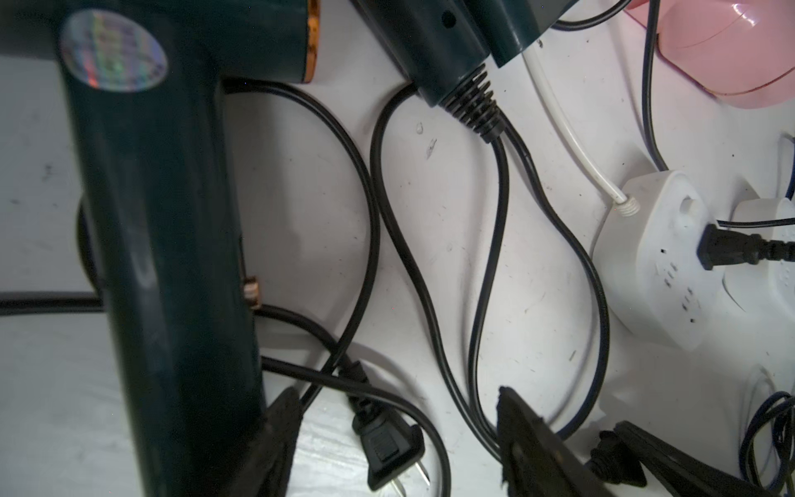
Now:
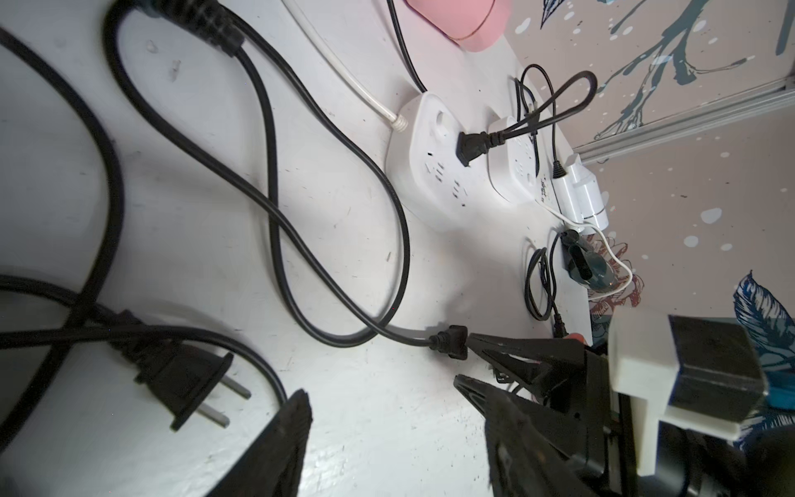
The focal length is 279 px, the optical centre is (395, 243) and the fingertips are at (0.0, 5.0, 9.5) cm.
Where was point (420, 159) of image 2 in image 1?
[650, 257]
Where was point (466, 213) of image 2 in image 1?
[693, 331]
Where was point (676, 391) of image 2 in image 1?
out of view
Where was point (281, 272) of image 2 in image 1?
[475, 351]
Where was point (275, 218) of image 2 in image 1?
[482, 299]
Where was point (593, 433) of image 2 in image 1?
out of view
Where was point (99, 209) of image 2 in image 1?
[359, 269]
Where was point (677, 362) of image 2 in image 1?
out of view
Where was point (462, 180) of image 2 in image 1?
[697, 288]
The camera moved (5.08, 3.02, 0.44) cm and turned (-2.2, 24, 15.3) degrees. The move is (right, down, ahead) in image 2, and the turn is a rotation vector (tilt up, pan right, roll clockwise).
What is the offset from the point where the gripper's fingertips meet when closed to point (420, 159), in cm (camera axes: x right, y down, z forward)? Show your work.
In image 1: (650, 257)
Lens distortion: small
With the camera's turn undone = (650, 257) rotated by (2.2, -24, -15.3) degrees = (484, 205)
Parallax in x = 484 - 420 = 64 px
Pixels from centre = 484 - 395 = 89 px
Depth = (focal length × move right - pixels from centre × move ahead) / parallax = (279 × 5.08 - 89 × 0.44) / 64 = (1417.32 - 39.16) / 64 = 1378.16 / 64 = 21.5 cm
Right of the camera ≈ 1.9 cm
Down from the camera ≈ -6.1 cm
Offset = (right, down, depth) - fingertips = (1.9, -6.1, 21.5) - (0.0, 5.0, 9.5) = (1.9, -11.1, 12.0) cm
Between the fingers? no
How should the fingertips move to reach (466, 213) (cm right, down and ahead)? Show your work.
In image 1: (693, 331)
Lens distortion: small
With the camera's turn undone = (693, 331) rotated by (2.2, -24, -15.3) degrees = (520, 251)
Parallax in x = 520 - 466 = 54 px
Pixels from centre = 520 - 395 = 125 px
Depth = (focal length × move right - pixels from centre × move ahead) / parallax = (279 × 5.08 - 125 × 0.44) / 54 = (1417.32 - 55) / 54 = 1362.32 / 54 = 25.2 cm
Right of the camera ≈ 6.4 cm
Down from the camera ≈ -2.5 cm
Offset = (right, down, depth) - fingertips = (6.4, -2.5, 25.2) - (0.0, 5.0, 9.5) = (6.4, -7.5, 15.7) cm
Between the fingers? no
